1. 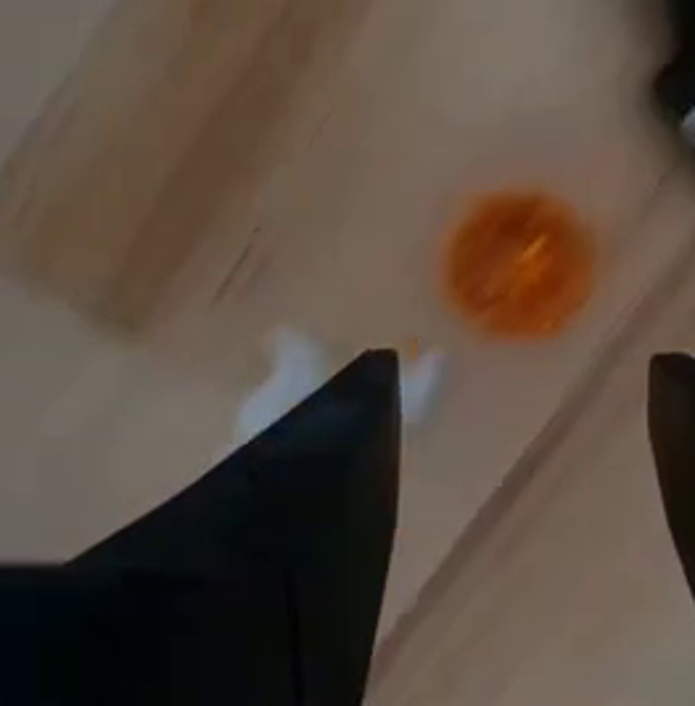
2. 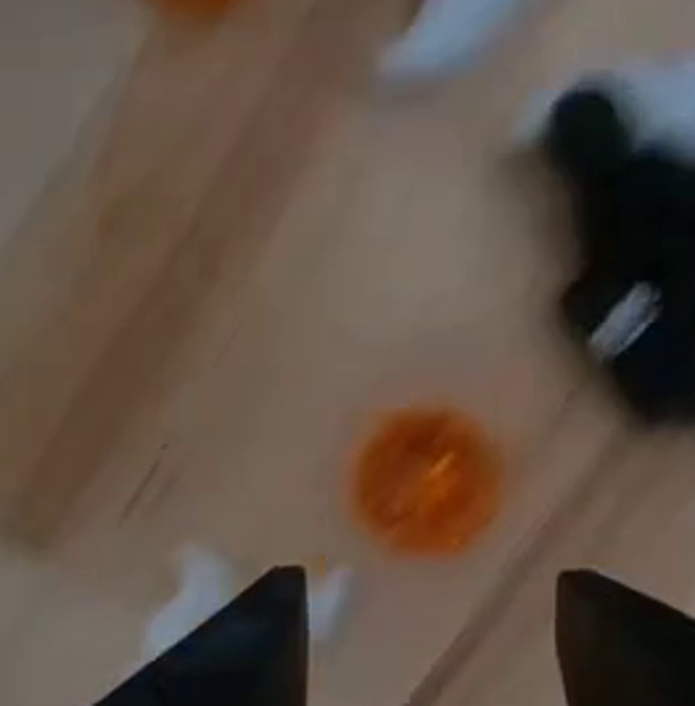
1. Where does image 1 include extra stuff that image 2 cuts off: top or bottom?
Bottom.
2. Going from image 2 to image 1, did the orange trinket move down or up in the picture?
Up.
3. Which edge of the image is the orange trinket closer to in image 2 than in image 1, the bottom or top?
Bottom.
